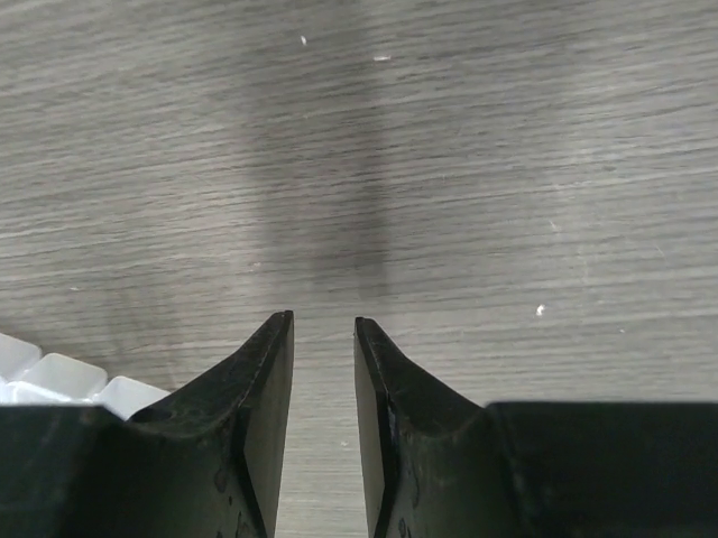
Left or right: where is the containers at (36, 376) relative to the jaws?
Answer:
left
